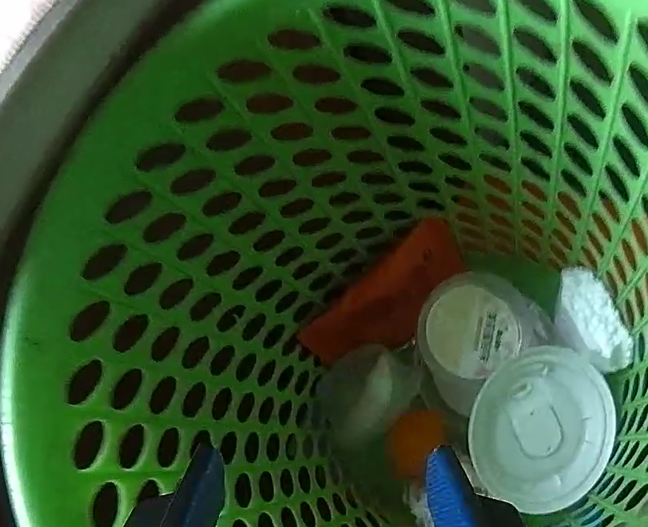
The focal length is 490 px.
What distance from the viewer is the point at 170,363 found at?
0.657ft

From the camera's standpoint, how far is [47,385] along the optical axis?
5.71 inches

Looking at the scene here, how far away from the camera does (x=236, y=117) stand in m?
0.196

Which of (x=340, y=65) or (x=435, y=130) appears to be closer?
(x=340, y=65)

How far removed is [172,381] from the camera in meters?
0.199

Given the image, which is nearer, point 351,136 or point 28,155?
point 28,155

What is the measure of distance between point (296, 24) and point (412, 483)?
0.252 meters

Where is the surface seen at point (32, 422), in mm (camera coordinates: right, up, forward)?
(-96, -49, 134)

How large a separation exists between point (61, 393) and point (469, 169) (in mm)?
215

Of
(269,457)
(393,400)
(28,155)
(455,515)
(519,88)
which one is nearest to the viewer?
(455,515)

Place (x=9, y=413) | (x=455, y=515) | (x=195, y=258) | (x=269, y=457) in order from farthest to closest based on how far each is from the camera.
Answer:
1. (x=269, y=457)
2. (x=195, y=258)
3. (x=9, y=413)
4. (x=455, y=515)

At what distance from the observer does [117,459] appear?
0.156 m

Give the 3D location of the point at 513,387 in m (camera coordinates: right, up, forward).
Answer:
(0.111, -0.070, 0.266)

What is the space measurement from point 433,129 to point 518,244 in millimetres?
110

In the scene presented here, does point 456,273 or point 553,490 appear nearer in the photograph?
point 553,490

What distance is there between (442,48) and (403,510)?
255mm

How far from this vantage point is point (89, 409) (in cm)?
15.5

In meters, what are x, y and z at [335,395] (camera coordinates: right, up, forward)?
(0.008, -0.084, 0.306)

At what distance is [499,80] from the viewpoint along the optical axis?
188 mm

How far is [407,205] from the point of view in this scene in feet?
0.919

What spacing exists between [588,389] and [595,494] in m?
0.061

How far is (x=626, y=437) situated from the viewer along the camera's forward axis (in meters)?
0.226

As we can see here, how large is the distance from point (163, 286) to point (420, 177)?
0.144 metres
